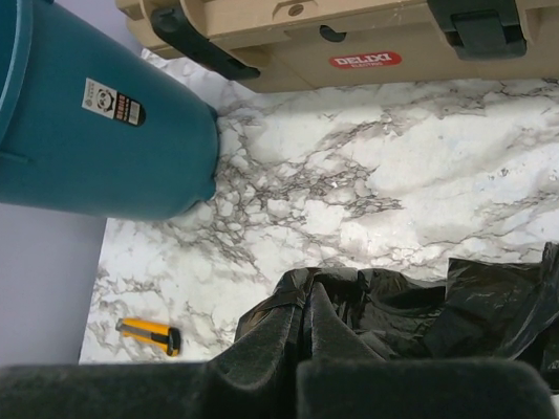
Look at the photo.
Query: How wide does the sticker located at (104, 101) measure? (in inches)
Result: About 1.2 inches across.
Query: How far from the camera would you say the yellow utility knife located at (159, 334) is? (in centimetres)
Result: Around 58.2 centimetres.
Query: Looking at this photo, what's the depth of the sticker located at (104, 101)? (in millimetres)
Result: About 416 millimetres.
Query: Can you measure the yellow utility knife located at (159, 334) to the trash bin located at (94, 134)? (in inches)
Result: Around 11.6 inches.
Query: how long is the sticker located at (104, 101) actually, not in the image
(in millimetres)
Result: Around 66 millimetres long.
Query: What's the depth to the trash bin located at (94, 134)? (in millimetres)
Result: Estimated at 418 millimetres.
